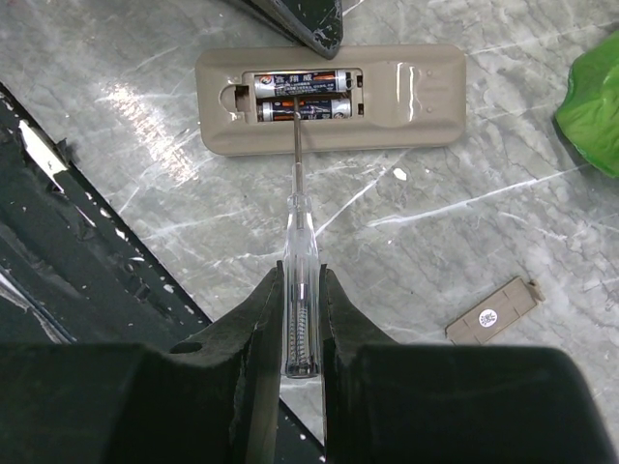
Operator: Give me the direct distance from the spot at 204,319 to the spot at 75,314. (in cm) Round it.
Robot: 7
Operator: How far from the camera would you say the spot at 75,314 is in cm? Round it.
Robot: 21
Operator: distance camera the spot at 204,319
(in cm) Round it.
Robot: 21
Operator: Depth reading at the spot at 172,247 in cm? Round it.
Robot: 21
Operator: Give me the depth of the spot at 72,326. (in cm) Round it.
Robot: 21
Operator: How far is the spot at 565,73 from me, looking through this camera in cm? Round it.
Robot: 21
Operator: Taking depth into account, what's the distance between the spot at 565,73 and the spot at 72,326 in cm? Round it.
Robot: 30
